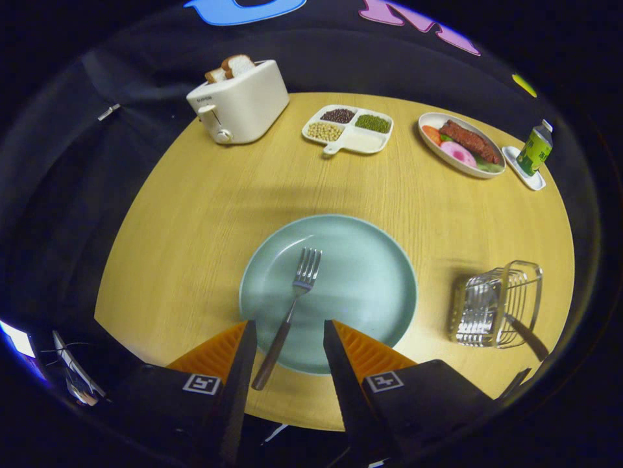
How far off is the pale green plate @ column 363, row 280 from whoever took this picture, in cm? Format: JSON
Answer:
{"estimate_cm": 24.4}
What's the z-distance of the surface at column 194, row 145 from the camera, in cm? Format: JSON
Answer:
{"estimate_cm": 44.6}
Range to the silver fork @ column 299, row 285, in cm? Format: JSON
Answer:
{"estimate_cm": 24.9}
